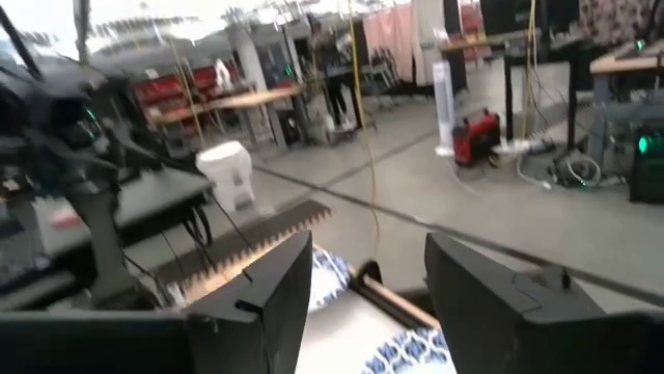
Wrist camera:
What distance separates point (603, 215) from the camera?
205.3 cm
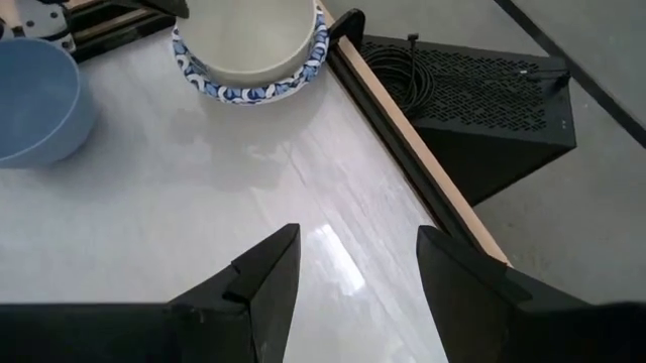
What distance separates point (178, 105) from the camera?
41.2 cm
